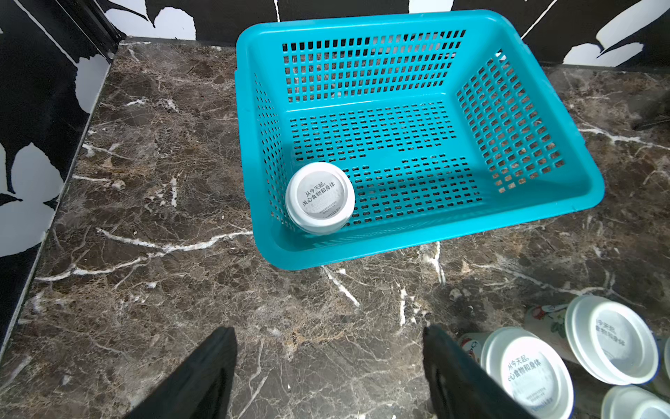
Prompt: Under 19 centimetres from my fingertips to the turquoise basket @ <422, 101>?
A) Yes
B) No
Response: B

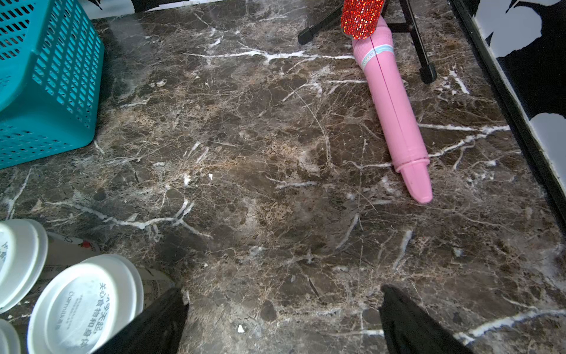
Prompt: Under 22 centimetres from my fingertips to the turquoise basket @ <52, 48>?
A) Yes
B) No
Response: B

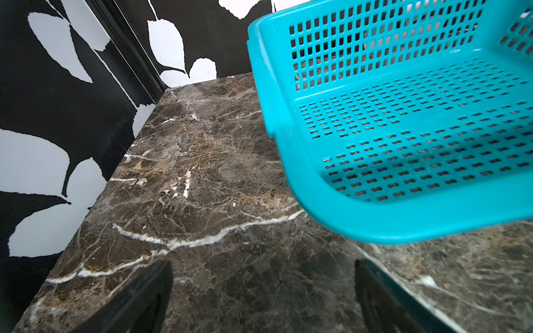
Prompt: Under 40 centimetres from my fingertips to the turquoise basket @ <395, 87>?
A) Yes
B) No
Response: A

